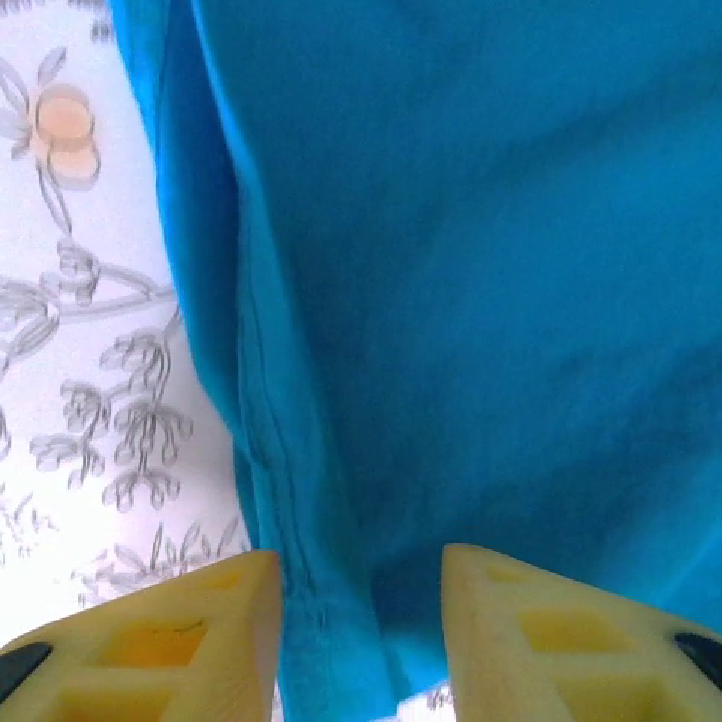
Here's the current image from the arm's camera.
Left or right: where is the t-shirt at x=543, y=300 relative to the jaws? Going by the photo, right.
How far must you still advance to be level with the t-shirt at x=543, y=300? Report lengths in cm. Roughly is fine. That'd be 4 cm.
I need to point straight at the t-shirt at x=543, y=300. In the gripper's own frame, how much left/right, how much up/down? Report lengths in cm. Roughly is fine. Move 4 cm right and 3 cm up.
